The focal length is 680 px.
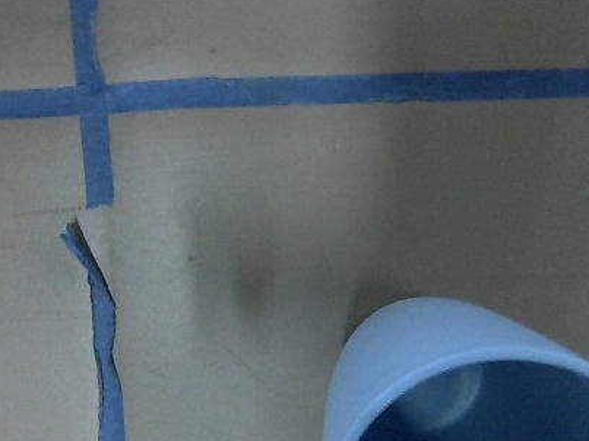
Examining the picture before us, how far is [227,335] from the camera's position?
24.2cm

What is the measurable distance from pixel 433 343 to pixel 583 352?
98mm

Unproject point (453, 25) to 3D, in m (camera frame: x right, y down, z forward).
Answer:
(0.053, -0.065, 0.230)

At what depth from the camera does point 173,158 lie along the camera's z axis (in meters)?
0.234

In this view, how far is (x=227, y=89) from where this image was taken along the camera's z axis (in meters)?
0.232

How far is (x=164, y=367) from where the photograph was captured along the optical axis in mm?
243

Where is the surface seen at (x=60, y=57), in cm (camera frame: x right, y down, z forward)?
(-7.9, -5.5, 23.0)

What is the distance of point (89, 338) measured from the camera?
9.50 inches

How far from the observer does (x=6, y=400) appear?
0.244 metres

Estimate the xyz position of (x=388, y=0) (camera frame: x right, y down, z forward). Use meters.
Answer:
(0.031, -0.073, 0.229)

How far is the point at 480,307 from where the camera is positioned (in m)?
0.239

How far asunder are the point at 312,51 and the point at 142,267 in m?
0.095

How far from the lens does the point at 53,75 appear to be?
23.1 centimetres

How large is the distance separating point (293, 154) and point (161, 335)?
8.0 cm

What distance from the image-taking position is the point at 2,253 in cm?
23.8

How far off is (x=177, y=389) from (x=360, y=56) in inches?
5.29

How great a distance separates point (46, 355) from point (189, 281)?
6.0 cm

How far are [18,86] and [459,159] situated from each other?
0.153 meters
